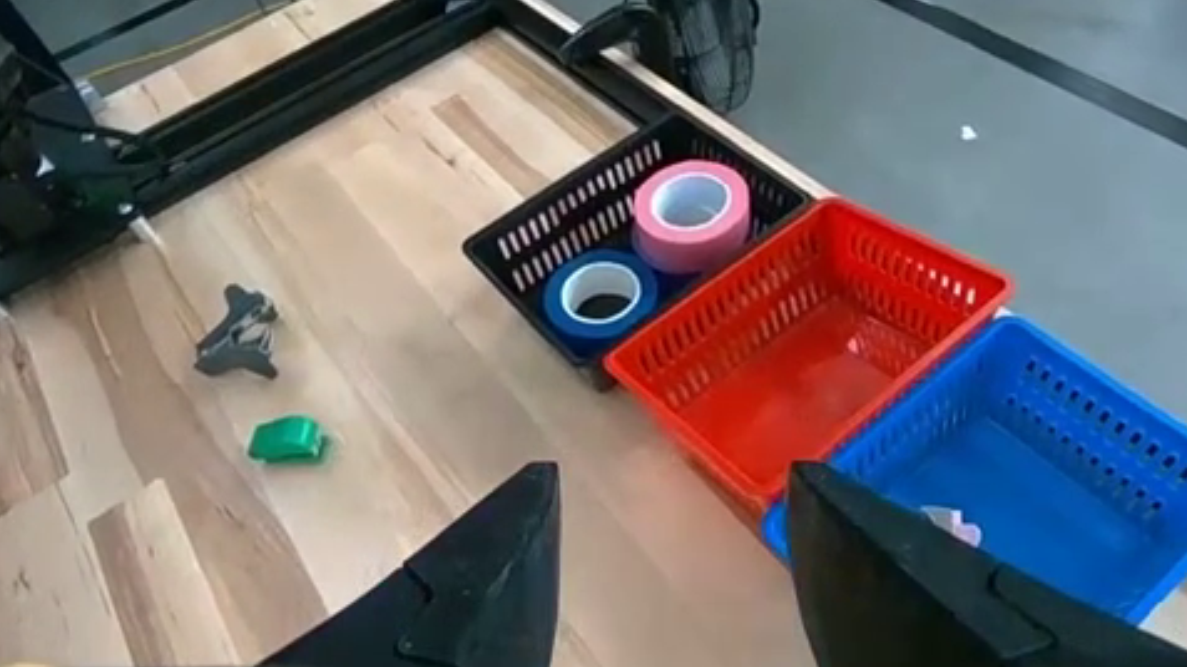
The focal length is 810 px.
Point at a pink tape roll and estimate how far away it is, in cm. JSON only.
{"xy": [695, 205], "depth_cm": 44.7}
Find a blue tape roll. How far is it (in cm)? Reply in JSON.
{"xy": [605, 270], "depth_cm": 45.0}
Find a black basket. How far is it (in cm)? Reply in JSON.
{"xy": [573, 220], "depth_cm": 46.9}
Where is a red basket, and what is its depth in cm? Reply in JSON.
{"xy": [805, 337], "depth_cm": 43.0}
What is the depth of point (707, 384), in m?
0.421
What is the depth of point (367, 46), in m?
0.653
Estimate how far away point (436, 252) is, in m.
0.515
